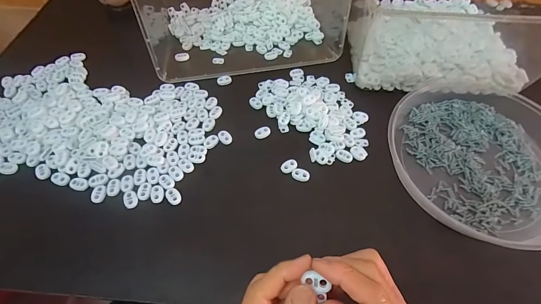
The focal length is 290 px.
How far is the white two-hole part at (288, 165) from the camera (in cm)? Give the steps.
Edges: (282, 172), (295, 160)
Actual size ~ 2.3 cm
Apparent size = sqrt((295 - 282)**2 + (172 - 160)**2) = 18 px
Depth = focal length * actual size / apparent size = 290 * 2.3 / 18 = 37.1 cm
